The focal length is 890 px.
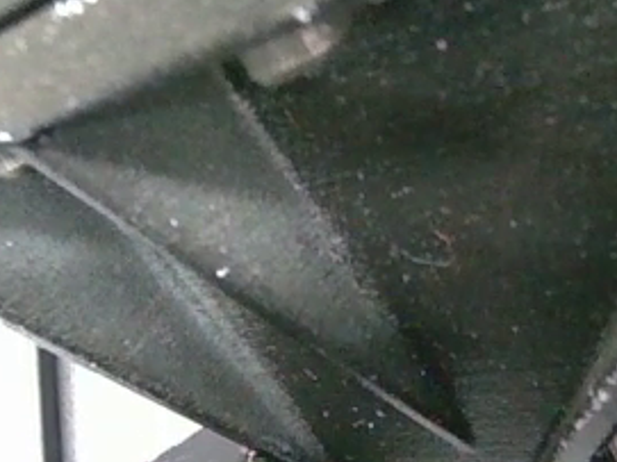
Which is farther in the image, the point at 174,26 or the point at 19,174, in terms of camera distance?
the point at 19,174

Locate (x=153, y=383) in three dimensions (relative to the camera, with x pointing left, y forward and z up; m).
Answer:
(0.013, 0.077, -0.013)

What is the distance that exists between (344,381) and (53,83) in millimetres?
39

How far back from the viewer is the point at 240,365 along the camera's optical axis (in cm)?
8.2

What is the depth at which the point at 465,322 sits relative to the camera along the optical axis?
68 mm

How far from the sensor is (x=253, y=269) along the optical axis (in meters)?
0.068

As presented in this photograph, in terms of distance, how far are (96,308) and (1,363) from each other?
1.112 ft

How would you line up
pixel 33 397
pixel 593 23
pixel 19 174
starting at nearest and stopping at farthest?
pixel 593 23, pixel 19 174, pixel 33 397

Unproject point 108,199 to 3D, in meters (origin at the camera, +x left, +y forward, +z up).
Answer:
(0.014, 0.065, 0.002)

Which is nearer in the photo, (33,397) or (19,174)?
(19,174)

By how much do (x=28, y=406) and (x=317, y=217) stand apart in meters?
0.349

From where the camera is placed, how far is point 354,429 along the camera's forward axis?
8.7cm

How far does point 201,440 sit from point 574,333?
5.2 centimetres

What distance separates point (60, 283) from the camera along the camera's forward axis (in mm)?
73

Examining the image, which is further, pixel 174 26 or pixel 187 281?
pixel 187 281

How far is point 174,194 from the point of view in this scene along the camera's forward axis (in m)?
0.064

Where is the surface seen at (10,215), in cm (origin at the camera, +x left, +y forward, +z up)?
(2.2, 7.0, 0.1)

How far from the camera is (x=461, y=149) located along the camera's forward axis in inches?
2.18

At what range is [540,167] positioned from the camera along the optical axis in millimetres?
54

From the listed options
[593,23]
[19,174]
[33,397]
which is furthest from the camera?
[33,397]

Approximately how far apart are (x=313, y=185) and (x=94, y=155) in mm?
15

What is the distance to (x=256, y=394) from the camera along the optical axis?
0.084m

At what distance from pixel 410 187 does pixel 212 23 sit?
0.019m
